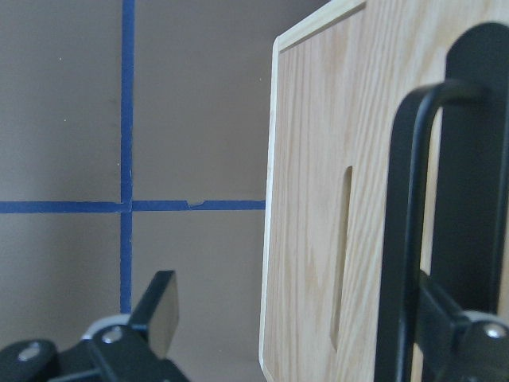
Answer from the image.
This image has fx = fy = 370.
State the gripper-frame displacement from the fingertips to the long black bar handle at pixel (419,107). right 4.4 cm / up 7.2 cm / back 1.5 cm
